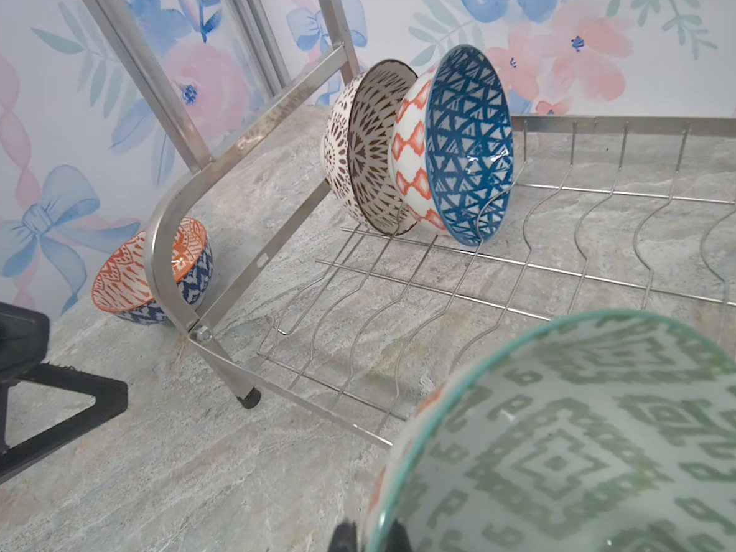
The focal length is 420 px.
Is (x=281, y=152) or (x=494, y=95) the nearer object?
(x=494, y=95)

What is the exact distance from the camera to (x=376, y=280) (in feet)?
1.231

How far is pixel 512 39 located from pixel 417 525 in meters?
0.485

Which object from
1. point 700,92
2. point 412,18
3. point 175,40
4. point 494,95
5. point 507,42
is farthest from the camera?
point 175,40

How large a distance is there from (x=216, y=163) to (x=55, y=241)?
38.4 centimetres

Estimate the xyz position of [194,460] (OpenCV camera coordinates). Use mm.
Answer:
(-130, 129, 303)

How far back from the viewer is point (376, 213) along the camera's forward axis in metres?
0.309

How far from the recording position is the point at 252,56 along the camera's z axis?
0.682 m

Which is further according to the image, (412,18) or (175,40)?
(175,40)

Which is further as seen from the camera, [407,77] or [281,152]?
[281,152]

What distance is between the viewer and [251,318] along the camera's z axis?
0.389 meters

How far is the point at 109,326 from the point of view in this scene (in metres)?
0.446

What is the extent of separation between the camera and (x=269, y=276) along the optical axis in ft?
1.393

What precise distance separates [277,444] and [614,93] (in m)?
0.451

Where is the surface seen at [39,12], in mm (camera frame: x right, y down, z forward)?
(-352, -263, 471)

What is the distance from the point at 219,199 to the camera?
1.847ft

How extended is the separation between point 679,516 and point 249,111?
0.718 m

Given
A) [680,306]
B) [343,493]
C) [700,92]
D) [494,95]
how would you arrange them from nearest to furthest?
1. [343,493]
2. [680,306]
3. [494,95]
4. [700,92]

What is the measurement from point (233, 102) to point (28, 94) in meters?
0.266

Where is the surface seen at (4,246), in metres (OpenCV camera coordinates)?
(-0.414, -0.030, 0.480)

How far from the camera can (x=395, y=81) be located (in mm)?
312

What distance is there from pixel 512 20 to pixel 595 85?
107 mm

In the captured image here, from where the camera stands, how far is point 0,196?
46.9 centimetres
